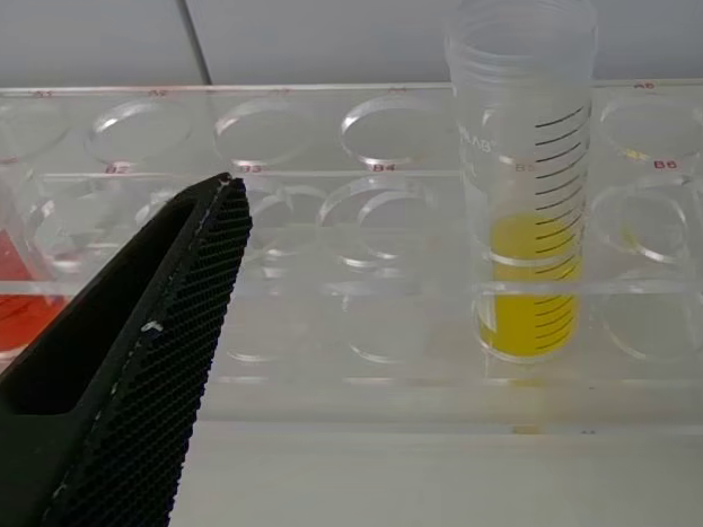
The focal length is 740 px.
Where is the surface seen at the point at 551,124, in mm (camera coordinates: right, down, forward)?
(39, -27, 138)

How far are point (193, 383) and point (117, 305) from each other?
14 millimetres

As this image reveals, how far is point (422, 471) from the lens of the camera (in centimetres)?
20.9

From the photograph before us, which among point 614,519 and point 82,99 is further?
point 82,99

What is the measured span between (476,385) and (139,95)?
0.14 m

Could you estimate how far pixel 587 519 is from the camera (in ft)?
0.63

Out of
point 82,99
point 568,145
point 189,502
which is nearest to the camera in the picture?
point 568,145

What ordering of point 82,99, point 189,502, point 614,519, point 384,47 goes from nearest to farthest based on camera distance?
point 614,519
point 189,502
point 82,99
point 384,47

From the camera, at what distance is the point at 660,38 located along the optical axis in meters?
0.31

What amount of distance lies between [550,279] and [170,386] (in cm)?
10.1

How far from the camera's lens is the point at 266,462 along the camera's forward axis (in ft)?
0.72

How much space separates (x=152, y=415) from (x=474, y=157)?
8.6cm

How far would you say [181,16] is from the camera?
1.124 feet

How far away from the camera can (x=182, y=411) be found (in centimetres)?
10.0

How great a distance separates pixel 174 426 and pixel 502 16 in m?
0.10

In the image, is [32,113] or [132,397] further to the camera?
[32,113]

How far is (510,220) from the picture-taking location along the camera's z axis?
158mm

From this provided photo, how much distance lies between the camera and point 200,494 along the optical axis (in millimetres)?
216

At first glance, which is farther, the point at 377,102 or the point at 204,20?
the point at 204,20

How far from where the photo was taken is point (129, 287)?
3.99 inches

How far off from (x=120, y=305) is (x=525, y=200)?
0.285 feet

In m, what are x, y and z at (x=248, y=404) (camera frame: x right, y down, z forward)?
(-0.030, 0.042, 0.231)

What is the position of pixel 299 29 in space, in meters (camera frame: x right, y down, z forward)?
(-0.023, -0.107, 0.338)
